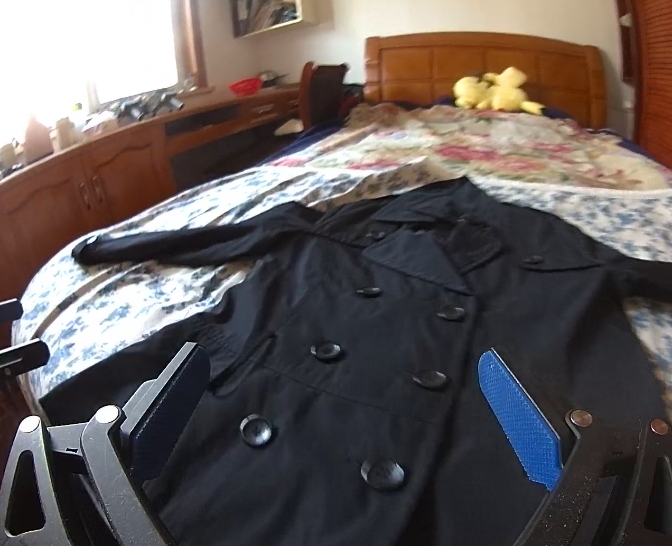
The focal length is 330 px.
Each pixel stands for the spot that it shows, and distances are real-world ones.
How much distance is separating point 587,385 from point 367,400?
18.4 cm

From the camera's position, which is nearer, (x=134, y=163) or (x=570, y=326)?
(x=570, y=326)

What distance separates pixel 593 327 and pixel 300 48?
233.7cm

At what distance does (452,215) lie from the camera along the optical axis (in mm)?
488

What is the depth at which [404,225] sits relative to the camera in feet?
1.587

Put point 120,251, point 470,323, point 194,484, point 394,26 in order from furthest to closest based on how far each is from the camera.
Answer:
point 394,26
point 120,251
point 470,323
point 194,484

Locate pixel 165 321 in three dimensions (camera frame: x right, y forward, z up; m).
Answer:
(-0.201, 0.344, -0.059)

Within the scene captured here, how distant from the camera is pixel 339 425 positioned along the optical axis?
20.6 centimetres

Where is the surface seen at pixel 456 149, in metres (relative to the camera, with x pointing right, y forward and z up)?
(0.398, 0.970, 0.404)

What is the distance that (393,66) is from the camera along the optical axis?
1.632m

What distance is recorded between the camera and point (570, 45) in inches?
44.08

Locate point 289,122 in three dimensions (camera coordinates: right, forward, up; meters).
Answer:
(-0.271, 1.703, 0.850)

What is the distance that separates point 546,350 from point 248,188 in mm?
725

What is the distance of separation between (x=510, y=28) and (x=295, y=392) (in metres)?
2.070

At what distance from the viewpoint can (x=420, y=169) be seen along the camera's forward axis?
68.2 cm

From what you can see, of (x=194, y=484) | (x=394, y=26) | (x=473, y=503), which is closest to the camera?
(x=473, y=503)

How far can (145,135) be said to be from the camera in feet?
3.423

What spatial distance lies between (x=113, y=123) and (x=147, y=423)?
1364mm

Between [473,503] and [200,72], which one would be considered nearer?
[473,503]

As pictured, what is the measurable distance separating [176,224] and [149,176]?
2.244 ft

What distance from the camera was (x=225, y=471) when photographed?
0.175 m

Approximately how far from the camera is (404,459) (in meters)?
0.174
